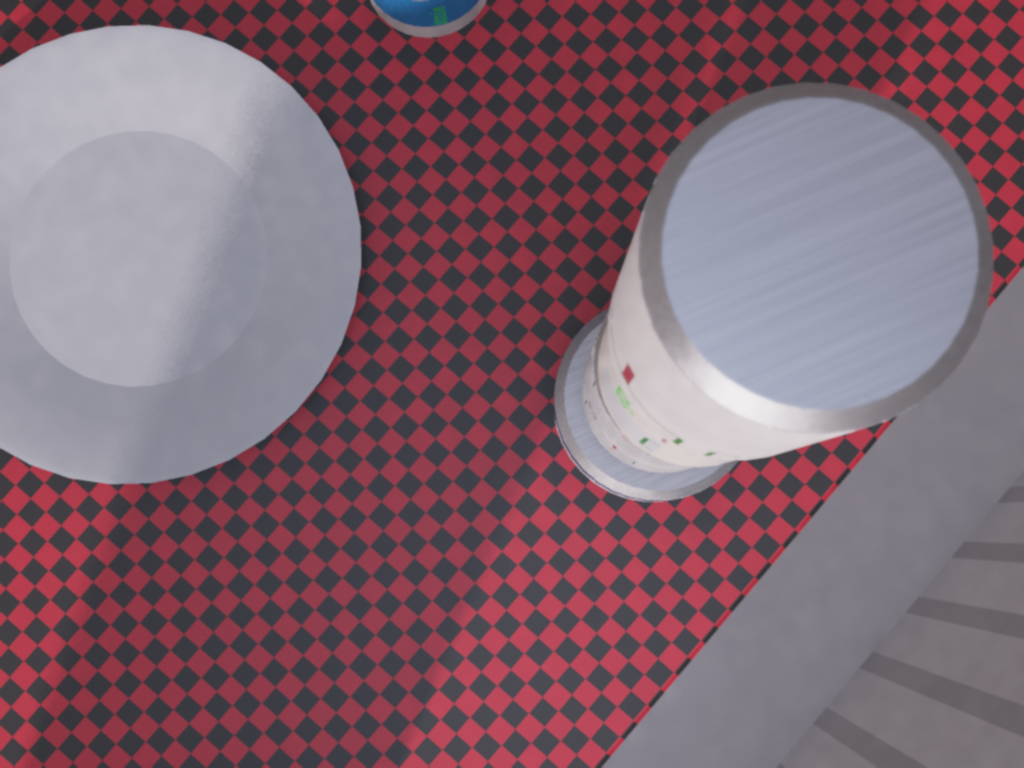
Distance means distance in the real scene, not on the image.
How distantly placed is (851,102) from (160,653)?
1.558 feet

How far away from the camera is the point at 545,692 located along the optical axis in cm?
68.2

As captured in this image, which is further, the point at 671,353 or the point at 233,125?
the point at 233,125

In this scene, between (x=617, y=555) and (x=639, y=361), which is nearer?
(x=639, y=361)

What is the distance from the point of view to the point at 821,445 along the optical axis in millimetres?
690

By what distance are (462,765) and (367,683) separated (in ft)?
0.175

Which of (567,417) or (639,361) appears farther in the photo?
(567,417)

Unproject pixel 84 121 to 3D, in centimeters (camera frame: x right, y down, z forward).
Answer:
(-18.7, -11.5, 69.9)

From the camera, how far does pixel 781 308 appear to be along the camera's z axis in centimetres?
29.2

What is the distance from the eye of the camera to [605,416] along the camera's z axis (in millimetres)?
553

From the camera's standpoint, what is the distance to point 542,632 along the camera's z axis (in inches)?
26.93

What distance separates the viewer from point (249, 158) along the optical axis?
696mm

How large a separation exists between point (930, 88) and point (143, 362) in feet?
1.198

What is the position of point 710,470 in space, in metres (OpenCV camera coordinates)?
(0.081, 0.035, 0.655)

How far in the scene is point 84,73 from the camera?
0.693 metres

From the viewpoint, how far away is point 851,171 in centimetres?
29.4

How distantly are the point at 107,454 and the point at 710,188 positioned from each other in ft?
1.446
